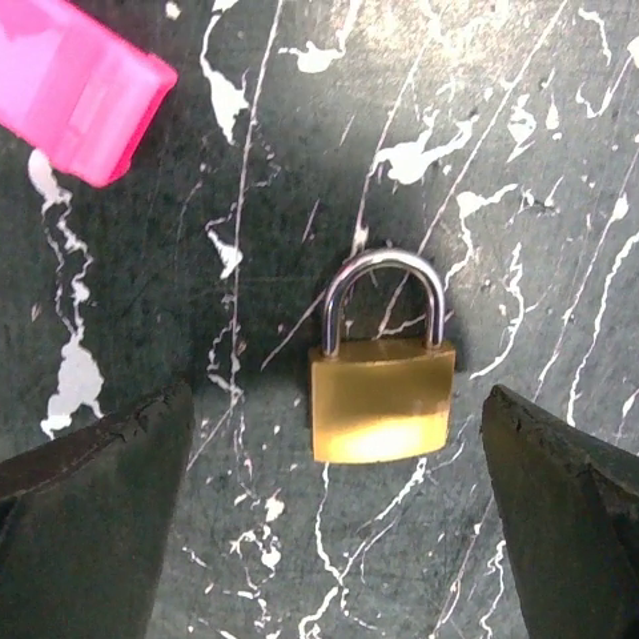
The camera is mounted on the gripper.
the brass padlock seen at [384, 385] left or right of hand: Right
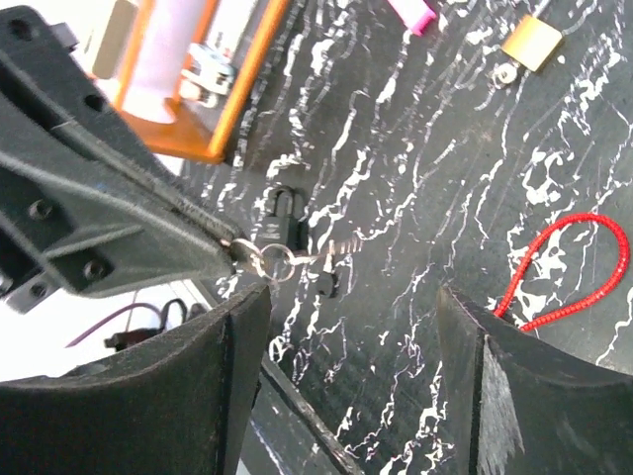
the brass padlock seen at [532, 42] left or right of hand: Right
